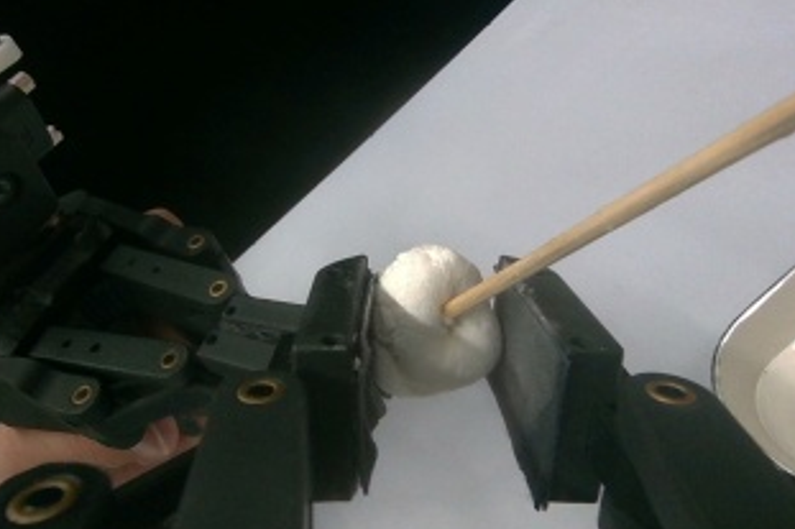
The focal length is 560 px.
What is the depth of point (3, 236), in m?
0.138
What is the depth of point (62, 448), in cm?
17.6
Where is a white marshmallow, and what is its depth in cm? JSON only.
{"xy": [435, 353], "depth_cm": 9.7}
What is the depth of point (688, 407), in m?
0.067
